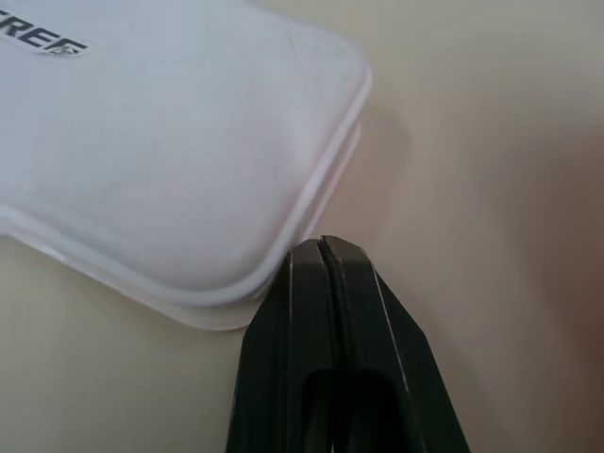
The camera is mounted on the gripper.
Prompt: Can you tell how far the box located at (170, 160) is from the camera, in centimetres?
Response: The depth is 9.1 centimetres.

Prompt: Can you tell how far pixel (80, 256) is from the camera, in centimetres?
Response: The depth is 8.0 centimetres.

Prompt: Can you tell how far pixel (118, 243) is from the camera, in centimetres?
Response: The depth is 8.0 centimetres.

Prompt: Can you tell how far pixel (201, 204) is from the camera, in centimetres?
Response: The depth is 8.6 centimetres.

